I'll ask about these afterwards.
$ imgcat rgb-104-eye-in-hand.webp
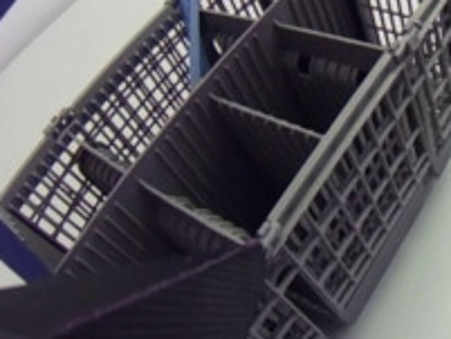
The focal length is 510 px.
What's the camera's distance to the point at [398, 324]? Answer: about 24.1 cm
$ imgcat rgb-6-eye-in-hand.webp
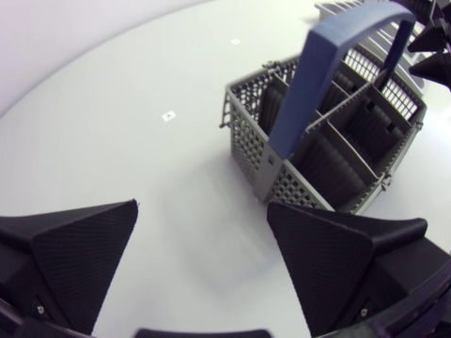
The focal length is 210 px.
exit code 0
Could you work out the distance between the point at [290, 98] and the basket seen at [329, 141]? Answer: about 10.0 cm
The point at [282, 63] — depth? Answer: about 18.9 cm
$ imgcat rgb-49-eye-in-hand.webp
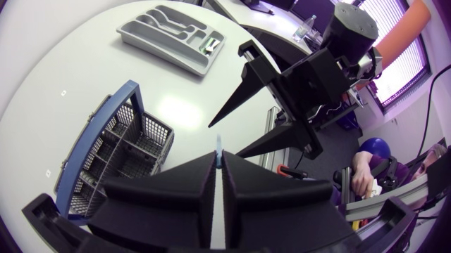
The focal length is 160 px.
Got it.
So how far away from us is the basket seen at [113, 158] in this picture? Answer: about 21.9 cm
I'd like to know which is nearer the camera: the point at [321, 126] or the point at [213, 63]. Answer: the point at [213, 63]
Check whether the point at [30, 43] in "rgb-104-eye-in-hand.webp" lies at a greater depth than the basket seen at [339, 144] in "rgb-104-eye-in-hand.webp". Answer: yes
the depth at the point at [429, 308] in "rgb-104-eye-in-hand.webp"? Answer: about 23.8 cm
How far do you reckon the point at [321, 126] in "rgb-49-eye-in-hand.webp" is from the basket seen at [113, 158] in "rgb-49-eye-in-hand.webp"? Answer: about 214.7 cm
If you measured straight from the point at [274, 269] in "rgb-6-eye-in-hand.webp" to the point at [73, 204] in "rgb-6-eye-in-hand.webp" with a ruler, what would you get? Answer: about 28.3 cm
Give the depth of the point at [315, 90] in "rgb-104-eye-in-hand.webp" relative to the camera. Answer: about 26.1 cm
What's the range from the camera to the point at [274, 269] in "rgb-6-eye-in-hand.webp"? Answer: about 21.8 cm
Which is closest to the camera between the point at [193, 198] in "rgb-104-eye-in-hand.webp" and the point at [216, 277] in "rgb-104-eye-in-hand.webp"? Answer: the point at [216, 277] in "rgb-104-eye-in-hand.webp"
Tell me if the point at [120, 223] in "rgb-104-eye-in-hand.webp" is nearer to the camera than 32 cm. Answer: yes
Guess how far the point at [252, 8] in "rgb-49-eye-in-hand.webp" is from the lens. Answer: about 108.0 cm
